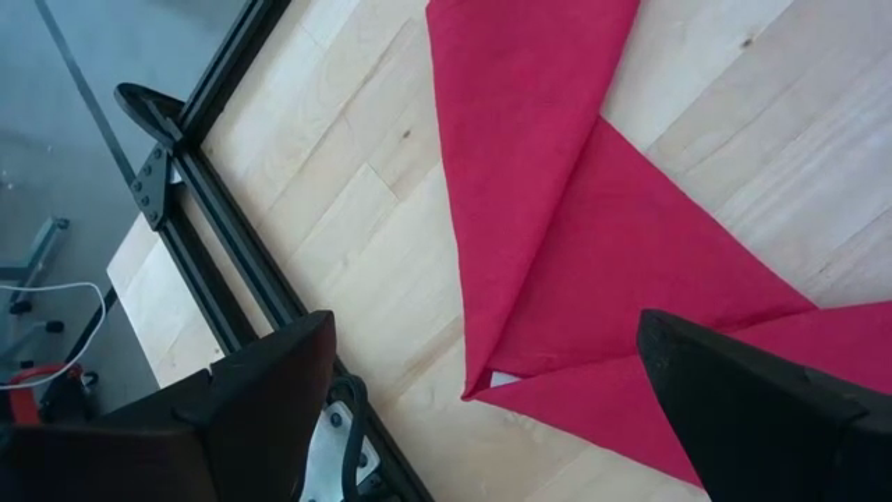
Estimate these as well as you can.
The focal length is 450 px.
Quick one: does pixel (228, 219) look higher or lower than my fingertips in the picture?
In the picture, pixel (228, 219) appears higher than the fingertips.
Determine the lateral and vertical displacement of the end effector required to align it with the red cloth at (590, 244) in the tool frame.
The gripper should go 6.6 centimetres to the right and 2.2 centimetres down.
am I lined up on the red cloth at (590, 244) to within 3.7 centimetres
No.
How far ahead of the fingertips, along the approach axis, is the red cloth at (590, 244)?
13.6 centimetres from the fingertips.
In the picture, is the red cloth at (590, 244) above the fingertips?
Yes.
